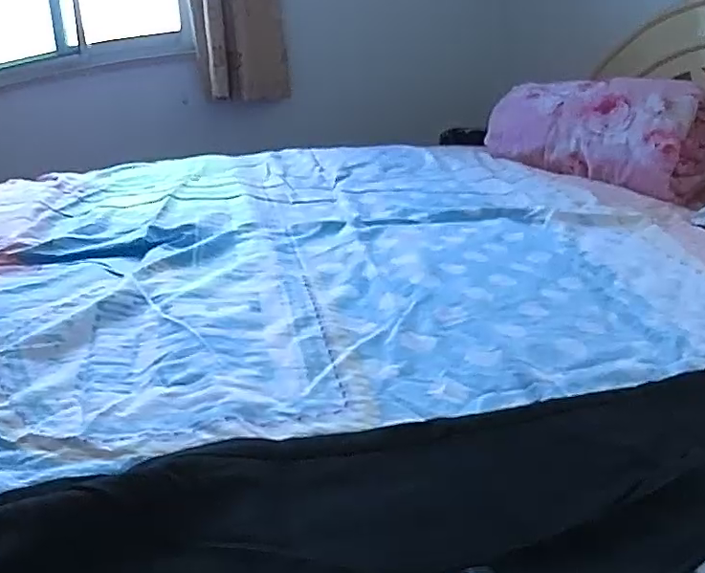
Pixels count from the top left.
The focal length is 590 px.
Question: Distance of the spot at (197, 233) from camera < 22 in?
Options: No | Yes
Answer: No

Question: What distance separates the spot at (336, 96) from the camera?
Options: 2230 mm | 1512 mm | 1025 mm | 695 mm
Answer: 2230 mm

